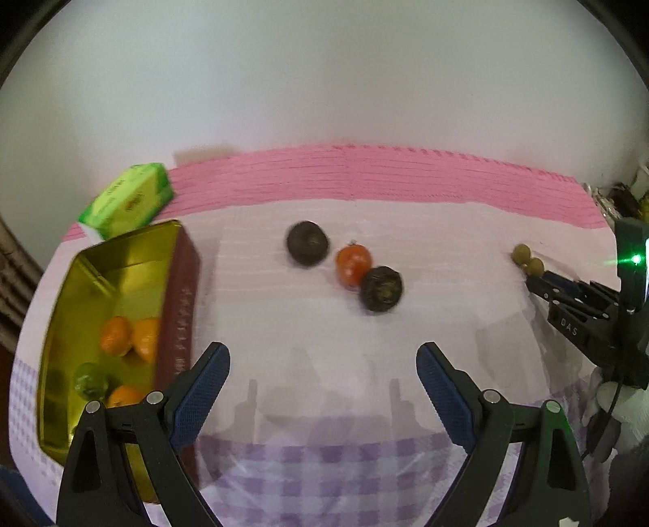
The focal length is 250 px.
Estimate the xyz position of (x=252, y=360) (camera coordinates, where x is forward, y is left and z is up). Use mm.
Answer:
(177, 54, -64)

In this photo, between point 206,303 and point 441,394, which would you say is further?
point 206,303

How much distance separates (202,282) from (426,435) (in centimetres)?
23.0

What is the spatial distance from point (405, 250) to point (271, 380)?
170 millimetres

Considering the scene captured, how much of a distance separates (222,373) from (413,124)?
0.418m

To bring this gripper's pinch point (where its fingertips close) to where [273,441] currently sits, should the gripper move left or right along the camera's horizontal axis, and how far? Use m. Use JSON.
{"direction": "left", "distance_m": 0.033}

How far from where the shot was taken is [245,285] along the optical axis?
0.218 m

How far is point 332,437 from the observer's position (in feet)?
0.467

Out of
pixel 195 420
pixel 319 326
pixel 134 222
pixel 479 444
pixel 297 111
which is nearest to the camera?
pixel 479 444

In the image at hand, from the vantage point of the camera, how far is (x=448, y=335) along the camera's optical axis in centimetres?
18.2

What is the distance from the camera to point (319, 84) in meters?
0.287

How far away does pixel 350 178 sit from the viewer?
1.014ft

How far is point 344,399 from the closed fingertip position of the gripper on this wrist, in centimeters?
6.0

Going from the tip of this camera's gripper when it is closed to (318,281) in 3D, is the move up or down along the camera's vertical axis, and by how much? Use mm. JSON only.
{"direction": "up", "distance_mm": 29}

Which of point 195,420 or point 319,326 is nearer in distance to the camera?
point 195,420

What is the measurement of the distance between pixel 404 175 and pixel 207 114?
318mm

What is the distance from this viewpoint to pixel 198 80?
25.6 centimetres

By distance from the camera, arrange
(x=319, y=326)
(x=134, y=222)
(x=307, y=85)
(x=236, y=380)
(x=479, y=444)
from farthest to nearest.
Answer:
(x=307, y=85) > (x=134, y=222) > (x=319, y=326) > (x=236, y=380) > (x=479, y=444)

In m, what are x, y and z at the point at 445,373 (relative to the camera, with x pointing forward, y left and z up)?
(0.080, -0.045, -0.037)

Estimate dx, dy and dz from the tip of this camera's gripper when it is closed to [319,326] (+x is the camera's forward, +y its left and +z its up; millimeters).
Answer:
(62, 3, -5)

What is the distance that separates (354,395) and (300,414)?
0.130 feet

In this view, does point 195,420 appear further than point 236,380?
No

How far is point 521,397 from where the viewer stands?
14.2 centimetres

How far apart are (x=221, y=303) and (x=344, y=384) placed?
124mm

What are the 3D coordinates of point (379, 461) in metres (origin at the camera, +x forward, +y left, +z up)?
(0.130, -0.038, -0.124)

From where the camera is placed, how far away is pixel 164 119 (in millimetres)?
295

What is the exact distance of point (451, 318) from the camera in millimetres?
191
